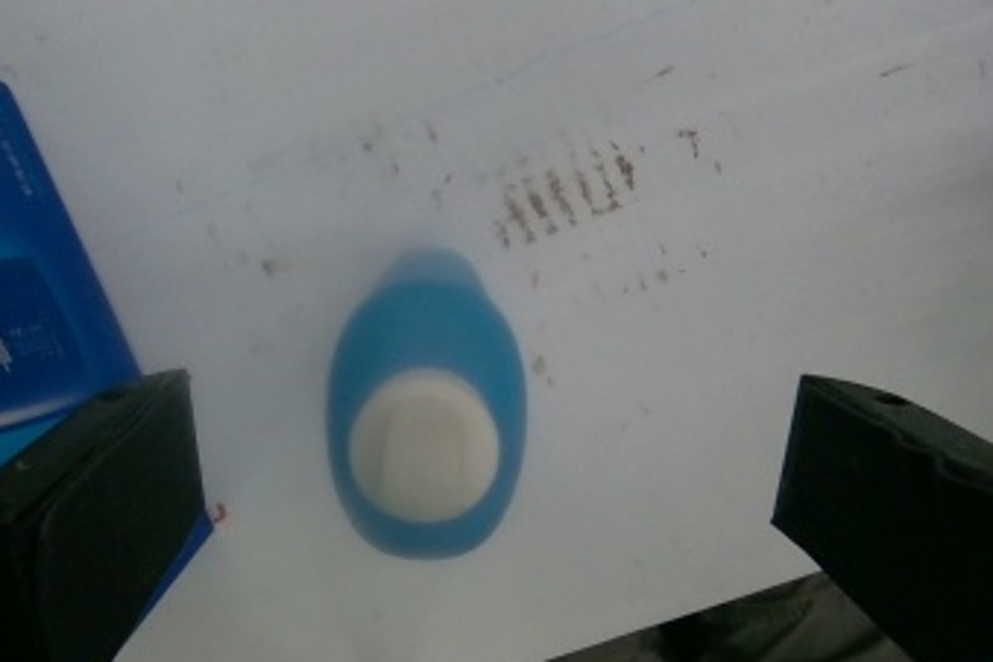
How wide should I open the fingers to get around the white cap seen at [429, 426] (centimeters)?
about 3.2 centimeters
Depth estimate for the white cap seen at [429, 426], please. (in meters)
about 0.136 meters
